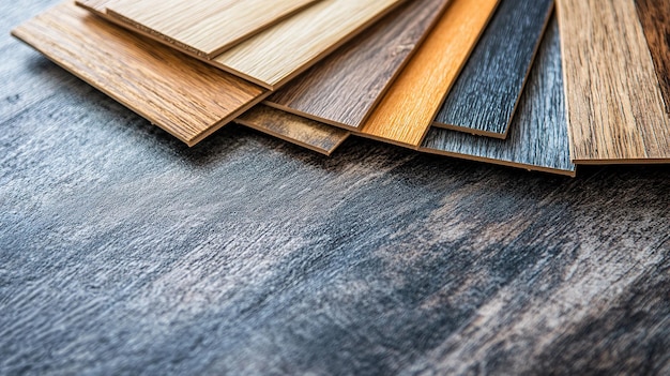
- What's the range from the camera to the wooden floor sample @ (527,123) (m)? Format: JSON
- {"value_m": 0.564}
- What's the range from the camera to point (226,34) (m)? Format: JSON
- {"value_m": 0.603}
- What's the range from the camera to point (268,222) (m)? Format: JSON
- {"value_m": 0.531}
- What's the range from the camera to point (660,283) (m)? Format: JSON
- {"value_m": 0.495}
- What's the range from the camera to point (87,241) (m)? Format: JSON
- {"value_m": 0.524}
